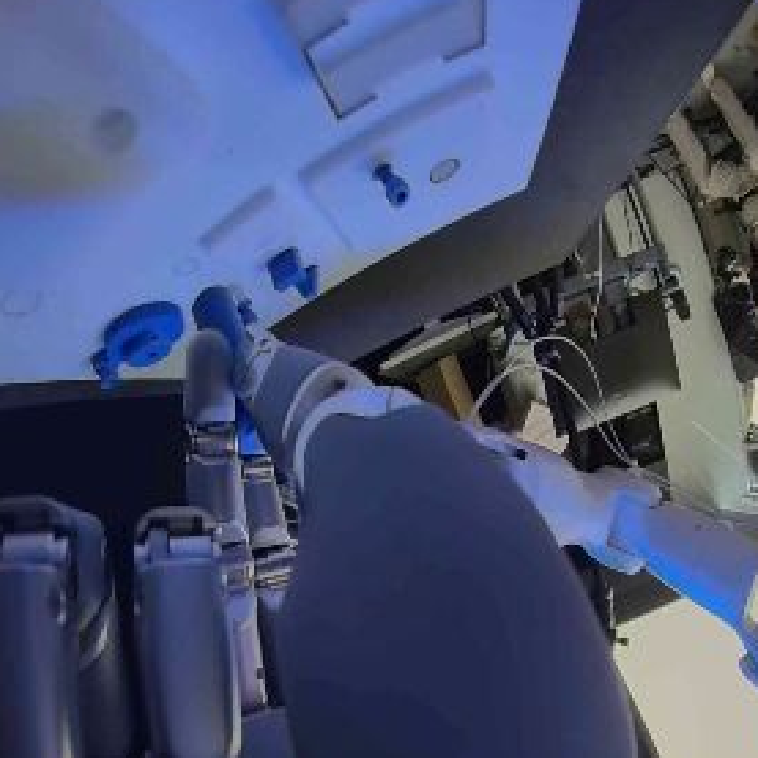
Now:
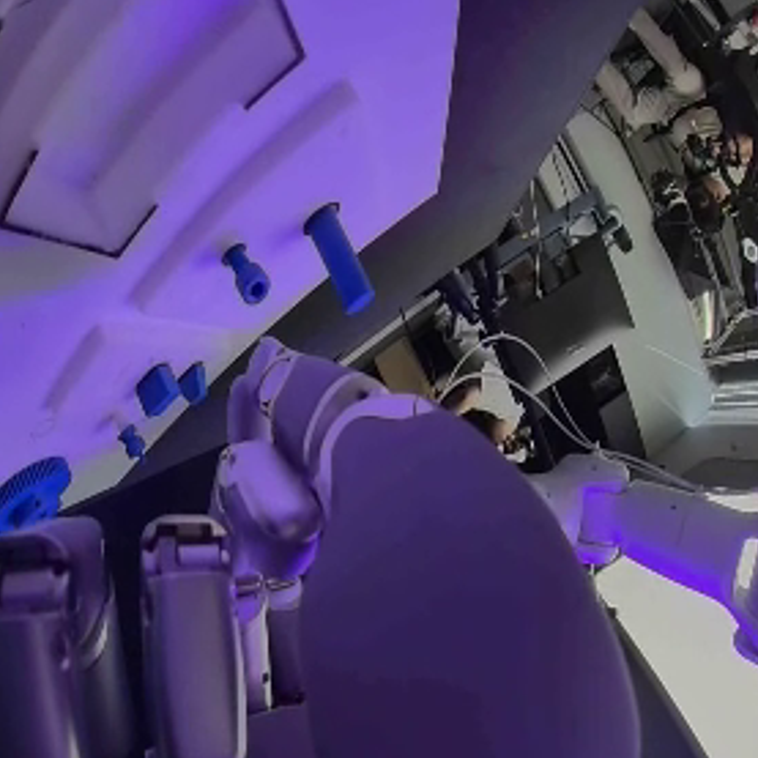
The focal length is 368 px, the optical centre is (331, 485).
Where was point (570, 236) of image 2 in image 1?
[630, 288]
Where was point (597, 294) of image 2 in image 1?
[650, 348]
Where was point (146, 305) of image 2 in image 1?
[311, 186]
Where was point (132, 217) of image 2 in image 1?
[357, 97]
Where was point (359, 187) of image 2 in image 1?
[475, 157]
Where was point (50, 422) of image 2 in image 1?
[195, 263]
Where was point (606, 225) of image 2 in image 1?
[666, 284]
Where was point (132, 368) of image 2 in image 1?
[275, 241]
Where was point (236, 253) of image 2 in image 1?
[384, 170]
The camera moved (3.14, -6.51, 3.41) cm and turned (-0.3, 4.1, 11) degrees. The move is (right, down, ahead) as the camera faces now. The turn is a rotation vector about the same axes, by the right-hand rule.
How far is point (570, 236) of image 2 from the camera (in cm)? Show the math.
Match in image 1: (630, 288)
Lens distortion: too large to triangulate
Estimated depth ≈ 115.2 cm
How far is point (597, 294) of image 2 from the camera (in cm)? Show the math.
Match in image 1: (650, 348)
Lens distortion: too large to triangulate
Estimated depth ≈ 114.6 cm
